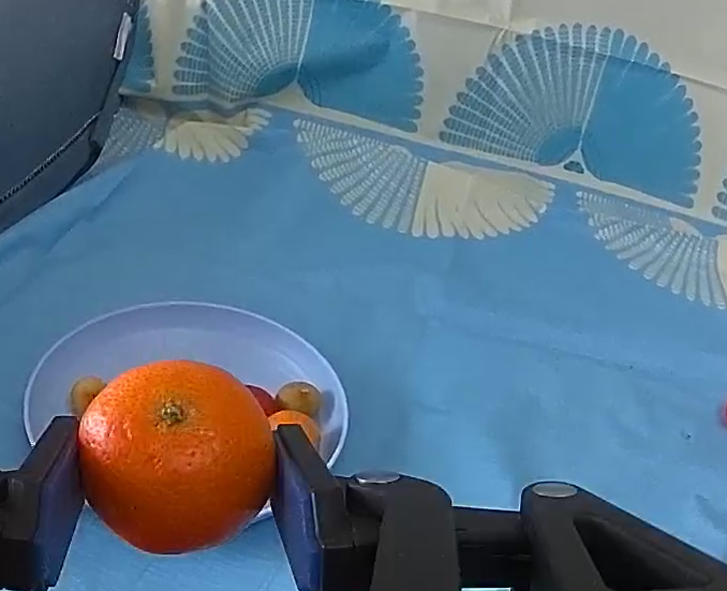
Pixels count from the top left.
The spot at pixel (135, 220) is more remote from the camera than the spot at pixel (547, 427) by 13.5 centimetres.
As the crow flies, the spot at pixel (516, 310) to the spot at pixel (118, 499) is 54.6 centimetres.
Relative to the camera, the spot at pixel (118, 499) sits at a depth of 11.7 centimetres.
From the lens, the spot at pixel (25, 18) is about 68.1 centimetres away.
